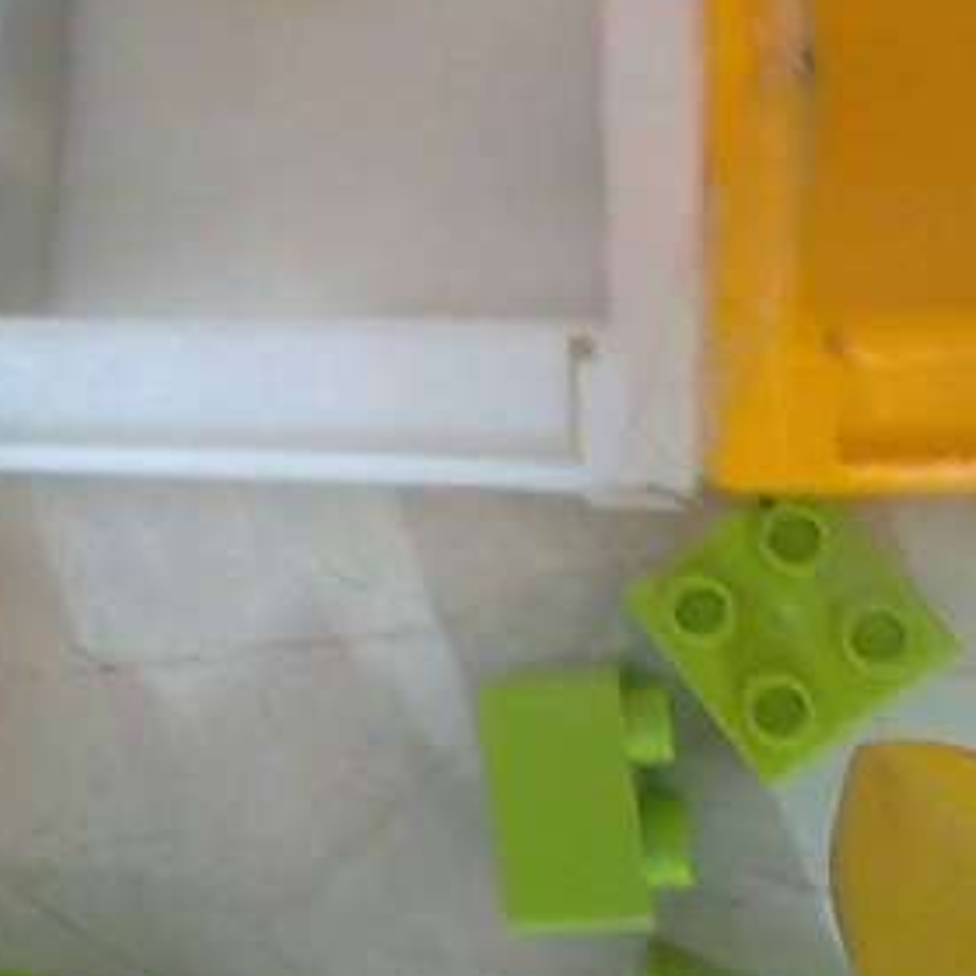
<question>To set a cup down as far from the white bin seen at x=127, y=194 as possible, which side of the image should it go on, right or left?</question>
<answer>Right.</answer>
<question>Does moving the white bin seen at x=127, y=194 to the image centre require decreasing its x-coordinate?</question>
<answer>No.</answer>
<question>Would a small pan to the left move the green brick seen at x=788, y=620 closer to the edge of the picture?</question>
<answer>Yes.</answer>
